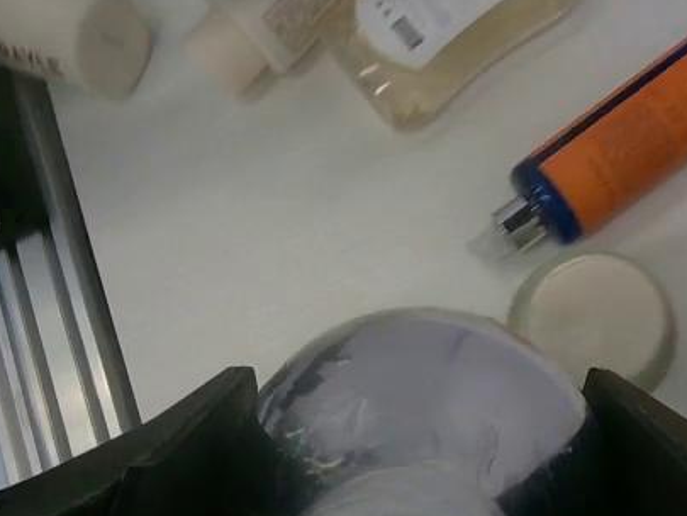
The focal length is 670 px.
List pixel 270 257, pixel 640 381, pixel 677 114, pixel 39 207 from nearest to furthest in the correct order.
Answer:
pixel 640 381
pixel 677 114
pixel 270 257
pixel 39 207

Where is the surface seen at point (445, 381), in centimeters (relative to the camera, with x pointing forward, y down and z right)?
(10.8, 2.0, 1.7)

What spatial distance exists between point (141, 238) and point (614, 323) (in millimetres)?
342

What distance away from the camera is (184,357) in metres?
0.453

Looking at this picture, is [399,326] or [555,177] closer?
[399,326]

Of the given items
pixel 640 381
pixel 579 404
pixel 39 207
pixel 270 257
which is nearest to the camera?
pixel 579 404

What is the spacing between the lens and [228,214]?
46.8 centimetres

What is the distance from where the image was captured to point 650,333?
244 mm

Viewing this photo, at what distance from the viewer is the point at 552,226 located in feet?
1.189

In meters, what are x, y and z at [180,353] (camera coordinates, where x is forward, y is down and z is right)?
(0.454, 0.064, -0.107)

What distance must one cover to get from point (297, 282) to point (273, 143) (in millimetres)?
100

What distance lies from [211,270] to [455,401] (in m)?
0.372

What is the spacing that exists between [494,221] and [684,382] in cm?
14.3

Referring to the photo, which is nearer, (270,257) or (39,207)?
(270,257)

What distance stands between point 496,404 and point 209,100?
1.404 ft

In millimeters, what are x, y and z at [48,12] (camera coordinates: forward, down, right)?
(468, -159, -191)

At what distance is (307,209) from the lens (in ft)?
1.479

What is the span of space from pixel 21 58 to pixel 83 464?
0.462 meters

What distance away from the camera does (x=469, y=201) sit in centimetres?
41.8

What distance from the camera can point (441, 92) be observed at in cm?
41.8

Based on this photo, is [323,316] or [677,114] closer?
[677,114]

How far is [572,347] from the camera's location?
25.1 centimetres

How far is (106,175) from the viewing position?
50.6 centimetres
